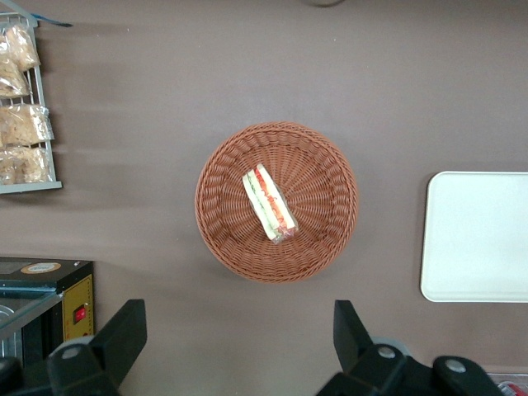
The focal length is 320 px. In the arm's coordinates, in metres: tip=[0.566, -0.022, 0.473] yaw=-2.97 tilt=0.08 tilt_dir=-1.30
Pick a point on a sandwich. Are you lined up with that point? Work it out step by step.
Sandwich: at (268, 202)
Where the gripper would land: (259, 214)
Gap right in the image: about 0.015 m
Gap up in the image: about 0.020 m
Image right, in the arm's axes = (cos(yaw), sin(yaw)) = (cos(-2.97), sin(-2.97)) = (-0.985, -0.171)
Image up, in the arm's axes = (-sin(yaw), cos(yaw)) = (0.171, -0.985)
Move = gap right * image right + gap up * image up = 0.015 * (-0.985, -0.171) + 0.020 * (0.171, -0.985) = (-0.011, -0.022) m
Target = tip + move = (0.566, -0.022) + (-0.011, -0.022) = (0.555, -0.044) m
Length of the move = sqrt((-0.011)^2 + (-0.022)^2) = 0.025 m
Lined up (within 0.02 m)? 0.025 >= 0.02, so no
